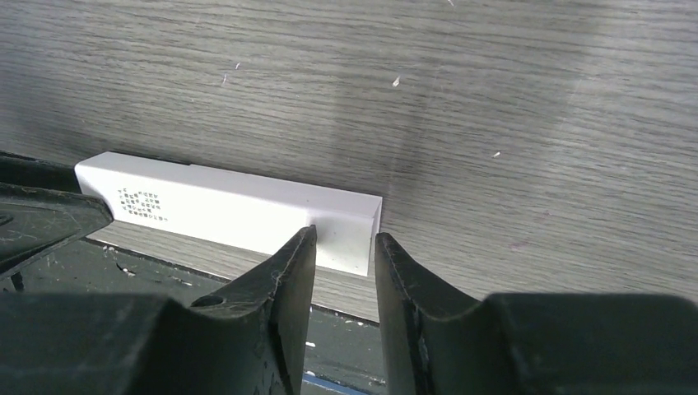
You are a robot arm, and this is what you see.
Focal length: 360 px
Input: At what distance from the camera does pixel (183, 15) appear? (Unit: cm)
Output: 15.3 centimetres or so.
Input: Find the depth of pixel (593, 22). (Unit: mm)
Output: About 117 millimetres.
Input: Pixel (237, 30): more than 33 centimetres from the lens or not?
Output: Nope
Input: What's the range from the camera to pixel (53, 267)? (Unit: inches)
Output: The camera is 10.1 inches from pixel (53, 267).
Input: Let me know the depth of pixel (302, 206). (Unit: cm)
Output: The camera is 15.0 centimetres from pixel (302, 206).
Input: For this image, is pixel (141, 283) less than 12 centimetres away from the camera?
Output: Nope
